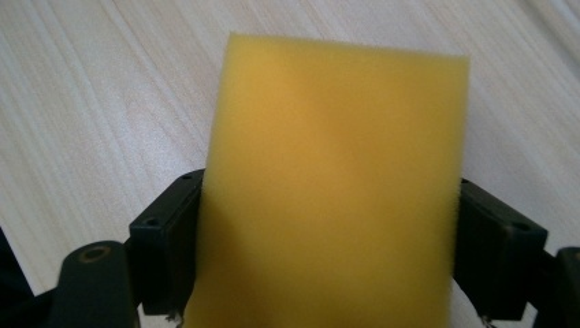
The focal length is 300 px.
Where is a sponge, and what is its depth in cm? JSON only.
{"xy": [335, 178], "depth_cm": 7.9}
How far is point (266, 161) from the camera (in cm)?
8.0
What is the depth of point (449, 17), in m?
0.114
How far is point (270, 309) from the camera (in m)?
0.078
